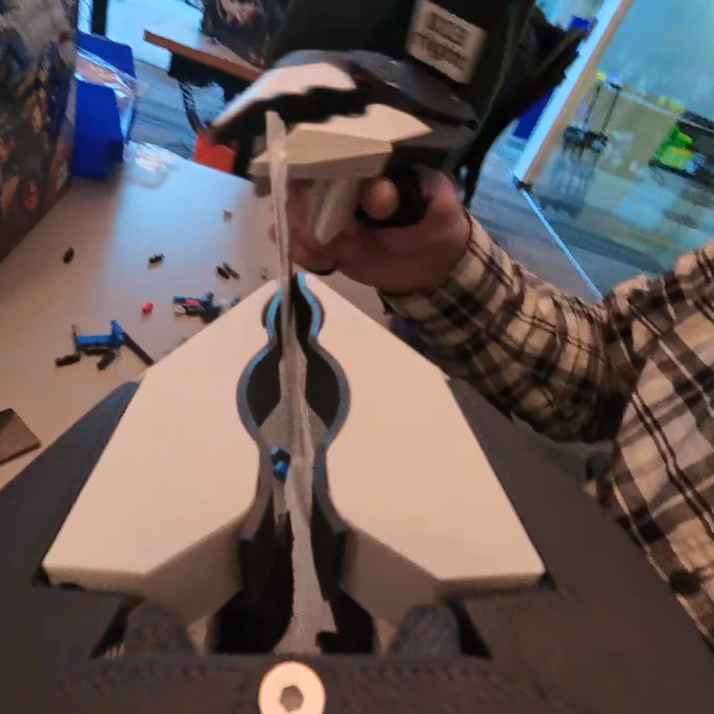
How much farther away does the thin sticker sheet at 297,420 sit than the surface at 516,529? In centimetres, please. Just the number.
6.4
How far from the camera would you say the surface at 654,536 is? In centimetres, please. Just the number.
31.3
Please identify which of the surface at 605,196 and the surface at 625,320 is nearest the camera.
surface at 625,320
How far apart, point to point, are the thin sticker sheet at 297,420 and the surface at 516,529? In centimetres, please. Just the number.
7.4
